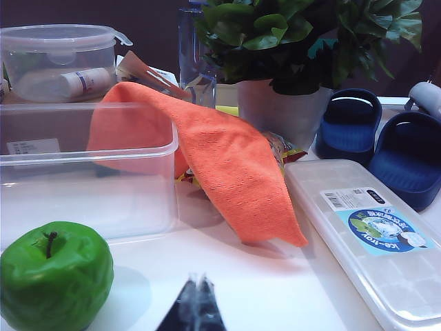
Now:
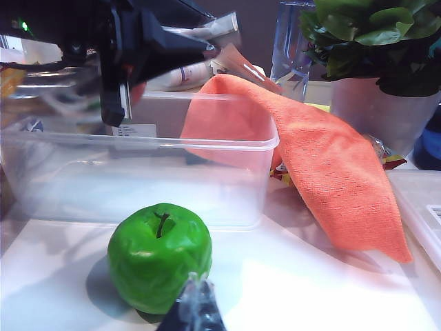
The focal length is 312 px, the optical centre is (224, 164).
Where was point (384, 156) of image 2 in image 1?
[285, 151]
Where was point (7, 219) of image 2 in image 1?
out of view
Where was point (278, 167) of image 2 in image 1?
[188, 171]
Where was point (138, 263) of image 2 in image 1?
[23, 289]
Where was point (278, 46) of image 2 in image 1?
[182, 52]
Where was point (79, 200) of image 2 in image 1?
out of view
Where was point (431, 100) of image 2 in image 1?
[320, 97]
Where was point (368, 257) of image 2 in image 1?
[272, 245]
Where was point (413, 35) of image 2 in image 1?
[290, 38]
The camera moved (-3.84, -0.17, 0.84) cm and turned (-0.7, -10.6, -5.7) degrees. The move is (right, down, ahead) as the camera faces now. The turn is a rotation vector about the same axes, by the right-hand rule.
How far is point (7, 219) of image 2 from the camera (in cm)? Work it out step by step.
Match in image 1: out of view, so can't triangulate
Estimated depth ≈ 33.4 cm
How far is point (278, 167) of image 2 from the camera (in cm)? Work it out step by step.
Match in image 1: (188, 171)
Lens distortion: small
Corrected for the turn = (188, 171) rotated by (0.7, 10.6, 5.7) degrees = (245, 166)
Disparity in x = 245 - 278 = -33 px
Pixels from centre = 245 - 224 = 21 px
Depth = (focal length · move right - pixels from centre · move ahead) / disparity = (312 · (-3.84) - 21 · 0.84) / (-33) = (-1198.08 - 17.64) / (-33) = -1215.72 / (-33) = 36.8 cm
